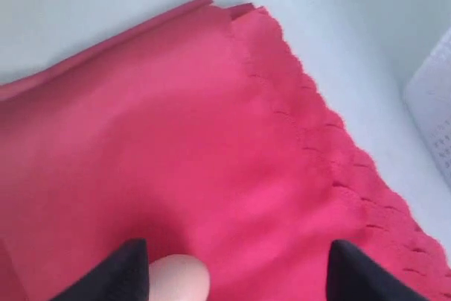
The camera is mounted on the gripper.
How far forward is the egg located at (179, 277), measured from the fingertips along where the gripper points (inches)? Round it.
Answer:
About 3 in
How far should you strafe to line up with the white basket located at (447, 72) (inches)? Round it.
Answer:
Right by 6 in
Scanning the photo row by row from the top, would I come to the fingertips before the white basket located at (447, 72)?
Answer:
No
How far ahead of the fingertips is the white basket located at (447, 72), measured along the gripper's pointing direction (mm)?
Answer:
About 156 mm
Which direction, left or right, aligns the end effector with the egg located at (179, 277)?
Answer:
Left
